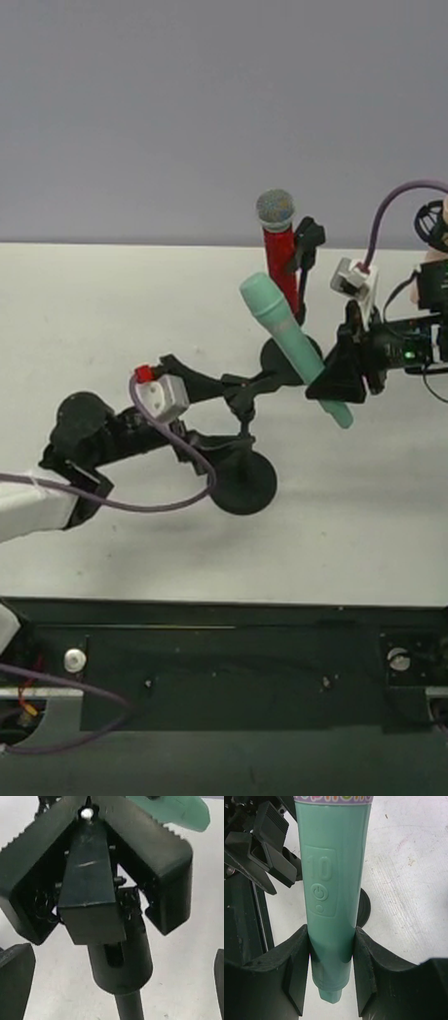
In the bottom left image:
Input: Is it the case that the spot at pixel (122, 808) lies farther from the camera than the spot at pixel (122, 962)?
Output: no
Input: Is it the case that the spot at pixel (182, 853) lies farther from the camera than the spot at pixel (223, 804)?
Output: no
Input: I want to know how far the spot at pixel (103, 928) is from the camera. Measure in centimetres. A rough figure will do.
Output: Its depth is about 10 centimeters.
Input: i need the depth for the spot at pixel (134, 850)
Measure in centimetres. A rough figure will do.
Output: The spot at pixel (134, 850) sits about 10 centimeters away.
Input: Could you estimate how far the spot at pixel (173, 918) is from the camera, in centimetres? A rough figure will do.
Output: 11 centimeters or so.
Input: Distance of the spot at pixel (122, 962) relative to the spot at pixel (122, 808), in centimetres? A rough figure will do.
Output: Around 7 centimeters.
